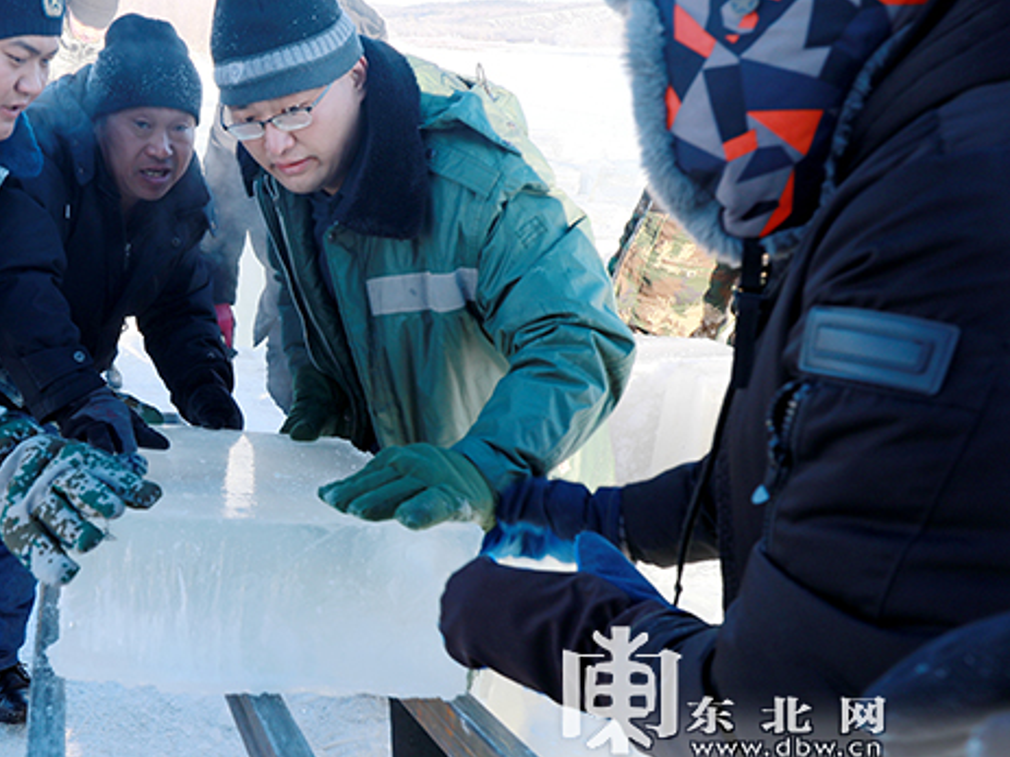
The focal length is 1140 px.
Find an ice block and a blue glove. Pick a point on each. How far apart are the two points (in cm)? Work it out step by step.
Ice block: pixel (262, 579), depth: about 127.1 cm
Blue glove: pixel (550, 518), depth: about 127.4 cm
Offset in the image plane: about 33.0 cm
Depth offset = 127.4 - 127.1 = 0.3 cm
Total distance = sqrt(offset in the image plane^2 + depth offset^2) = sqrt(33.0^2 + 0.3^2) = 33.0 cm
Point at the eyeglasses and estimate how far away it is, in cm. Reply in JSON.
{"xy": [275, 121], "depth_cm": 147.9}
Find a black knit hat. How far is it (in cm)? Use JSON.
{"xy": [275, 31], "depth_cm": 144.6}
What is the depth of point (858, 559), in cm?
73.6
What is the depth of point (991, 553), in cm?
70.2
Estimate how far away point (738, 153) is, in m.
0.872
